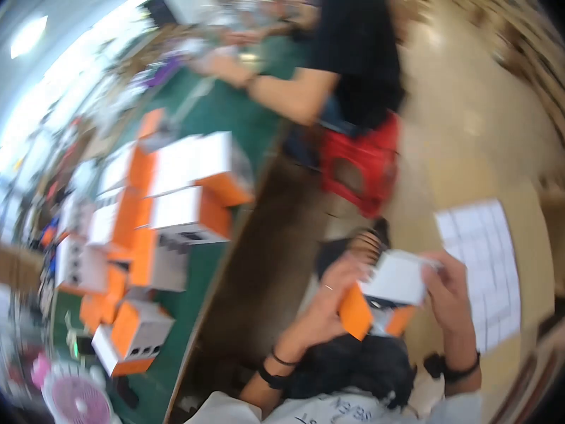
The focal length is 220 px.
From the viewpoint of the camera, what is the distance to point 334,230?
1111 mm

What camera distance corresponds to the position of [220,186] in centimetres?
36.3

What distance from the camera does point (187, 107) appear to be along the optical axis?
0.633 metres

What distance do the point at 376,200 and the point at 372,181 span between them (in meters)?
0.137

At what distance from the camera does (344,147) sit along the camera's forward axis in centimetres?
83.1

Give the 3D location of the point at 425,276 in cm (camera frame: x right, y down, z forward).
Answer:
(18.7, 8.6, 22.8)

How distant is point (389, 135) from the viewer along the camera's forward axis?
687mm

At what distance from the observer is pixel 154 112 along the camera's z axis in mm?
514

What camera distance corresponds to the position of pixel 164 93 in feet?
2.825

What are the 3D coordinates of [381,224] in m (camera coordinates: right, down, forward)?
(0.515, 0.066, 1.039)

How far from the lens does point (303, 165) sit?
1.212 meters

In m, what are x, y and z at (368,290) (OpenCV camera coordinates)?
(0.110, 0.100, 0.248)

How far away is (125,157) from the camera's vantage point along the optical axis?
0.370m

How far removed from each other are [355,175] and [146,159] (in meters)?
0.824
